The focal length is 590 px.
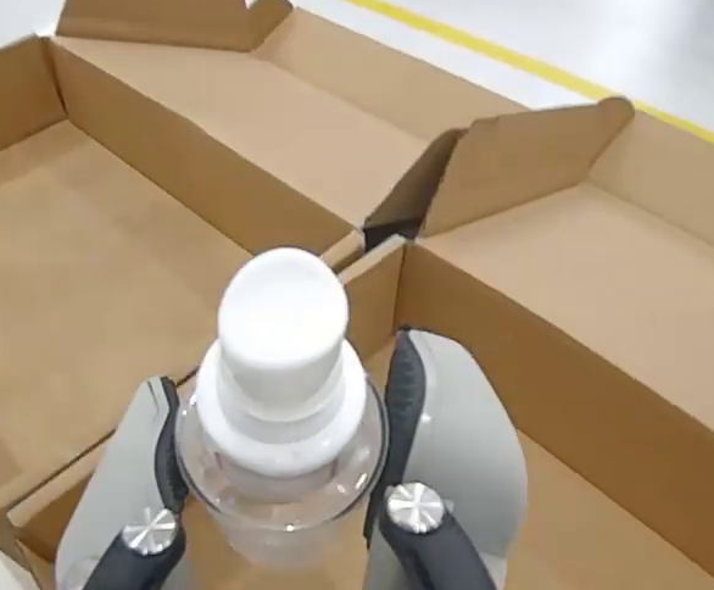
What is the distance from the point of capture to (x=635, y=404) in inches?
9.49

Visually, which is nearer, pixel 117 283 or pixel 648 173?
pixel 117 283

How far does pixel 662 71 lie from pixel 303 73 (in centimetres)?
160.6

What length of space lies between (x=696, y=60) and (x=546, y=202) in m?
1.838

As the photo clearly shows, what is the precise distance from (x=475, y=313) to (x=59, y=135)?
0.359m

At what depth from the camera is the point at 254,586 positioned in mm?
233

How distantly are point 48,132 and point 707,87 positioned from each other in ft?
5.999

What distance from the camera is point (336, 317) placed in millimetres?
83

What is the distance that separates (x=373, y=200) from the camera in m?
0.331

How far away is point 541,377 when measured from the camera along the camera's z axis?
0.268 meters

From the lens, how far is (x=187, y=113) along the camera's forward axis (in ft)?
1.163

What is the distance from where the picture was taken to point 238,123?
0.369 meters

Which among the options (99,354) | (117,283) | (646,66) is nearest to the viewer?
(99,354)

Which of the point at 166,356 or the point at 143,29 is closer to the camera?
the point at 166,356

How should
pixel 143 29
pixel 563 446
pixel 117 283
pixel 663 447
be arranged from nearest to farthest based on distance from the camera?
pixel 663 447
pixel 563 446
pixel 117 283
pixel 143 29

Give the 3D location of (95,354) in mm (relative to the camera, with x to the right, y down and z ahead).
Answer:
(-147, 32, 314)

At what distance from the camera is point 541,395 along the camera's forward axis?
273mm

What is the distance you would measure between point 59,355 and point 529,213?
0.276 m

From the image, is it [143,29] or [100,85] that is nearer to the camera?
[100,85]

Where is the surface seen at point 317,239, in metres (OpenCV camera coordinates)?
(-0.022, -0.028, 0.314)

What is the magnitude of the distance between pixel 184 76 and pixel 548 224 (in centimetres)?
27.3

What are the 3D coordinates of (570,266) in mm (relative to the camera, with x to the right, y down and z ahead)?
(105, -13, 304)

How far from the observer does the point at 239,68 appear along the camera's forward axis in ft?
1.647
